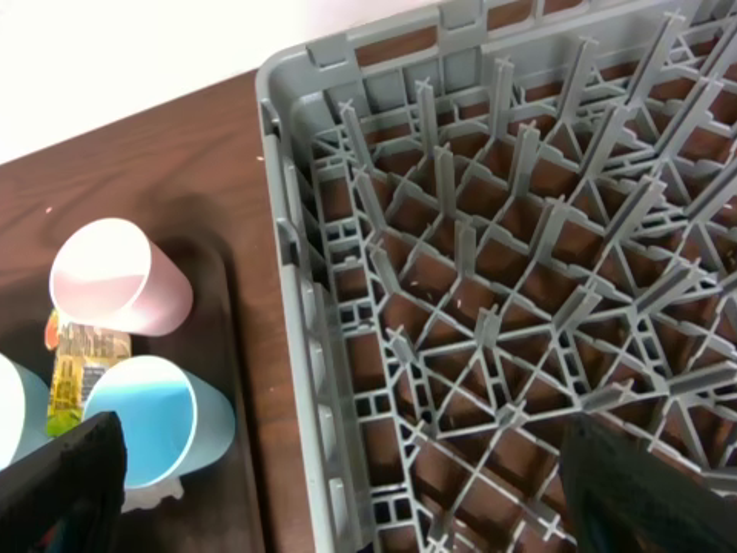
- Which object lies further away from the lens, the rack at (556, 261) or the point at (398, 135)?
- The more distant is the point at (398, 135).
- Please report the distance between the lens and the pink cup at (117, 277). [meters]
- I'd say 0.371 meters.
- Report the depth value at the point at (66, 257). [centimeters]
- It's roughly 34.1 centimeters from the lens.
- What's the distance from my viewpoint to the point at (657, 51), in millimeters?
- I'd say 336 millimeters.
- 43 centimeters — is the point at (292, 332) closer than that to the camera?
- yes
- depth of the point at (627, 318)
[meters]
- 0.327 meters, roughly.
